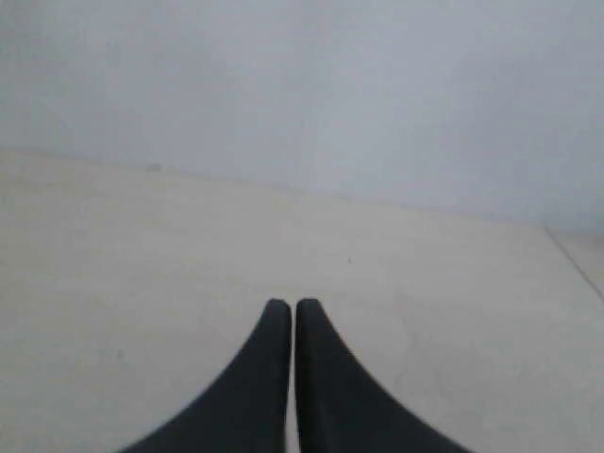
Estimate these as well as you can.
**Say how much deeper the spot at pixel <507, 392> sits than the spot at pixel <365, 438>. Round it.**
The depth of the spot at pixel <507, 392> exceeds that of the spot at pixel <365, 438> by 33 centimeters.

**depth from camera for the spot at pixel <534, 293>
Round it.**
Along the camera's viewing axis, the spot at pixel <534, 293> is 54 centimeters out.

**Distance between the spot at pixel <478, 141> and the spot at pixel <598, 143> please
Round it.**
Straight-line distance, the spot at pixel <478, 141> to the spot at pixel <598, 143>: 15 centimeters.

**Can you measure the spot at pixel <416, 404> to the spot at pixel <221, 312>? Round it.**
From the spot at pixel <416, 404> to the spot at pixel <221, 312> it is 19 centimeters.

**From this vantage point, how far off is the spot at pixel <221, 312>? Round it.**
The distance from the camera to the spot at pixel <221, 312> comes out to 43 centimeters.

